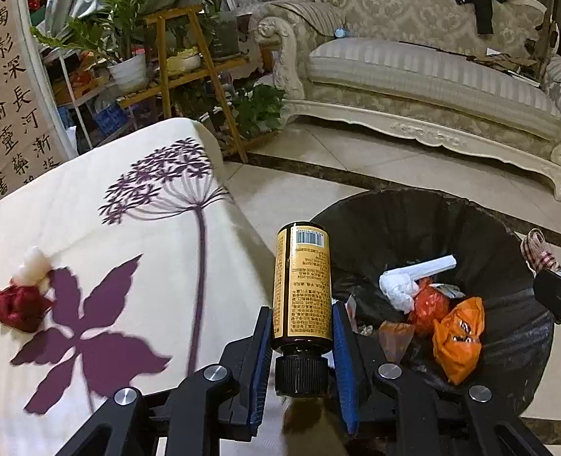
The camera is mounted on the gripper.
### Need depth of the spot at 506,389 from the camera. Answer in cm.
approximately 16.3 centimeters

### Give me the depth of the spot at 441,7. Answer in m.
approximately 1.218 meters

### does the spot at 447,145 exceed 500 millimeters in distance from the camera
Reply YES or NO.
YES

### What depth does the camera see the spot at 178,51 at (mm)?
approximately 965 millimeters

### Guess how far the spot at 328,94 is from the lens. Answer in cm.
approximately 135.6 centimeters

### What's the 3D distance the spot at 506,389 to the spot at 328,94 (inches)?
approximately 56.3 inches

